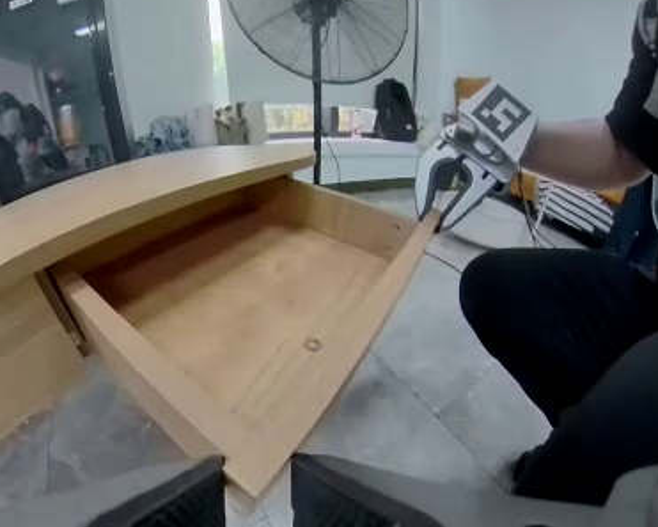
1. Work out which of the surface at (470, 219) and the surface at (479, 433) is closer to the camera. Return JSON.
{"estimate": "surface at (479, 433)"}
2. The surface at (277, 190): more than 91 cm from the lens or not? Return JSON.
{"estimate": false}
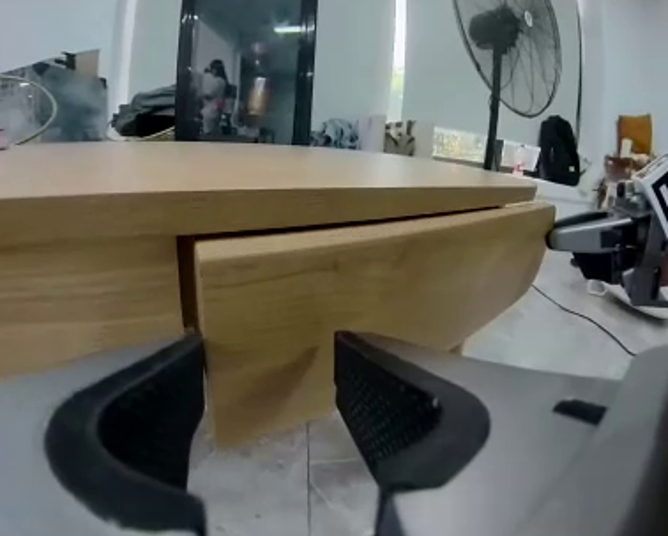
3. Work out which of the surface at (161, 43) and the surface at (384, 6) is closer to the camera. Return JSON.
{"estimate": "surface at (161, 43)"}
4. The surface at (108, 50): more than 200 cm from the lens or not? Return JSON.
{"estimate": false}
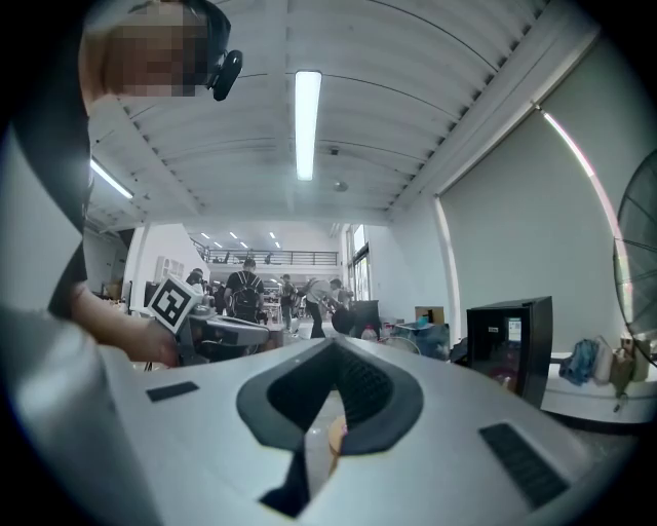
5. Work out which of the surface at (410, 315) and the surface at (431, 266) is closer to the camera. Return JSON.
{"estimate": "surface at (431, 266)"}
6. The surface at (413, 200): more than 600 cm from the lens or not? Return JSON.
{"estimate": false}
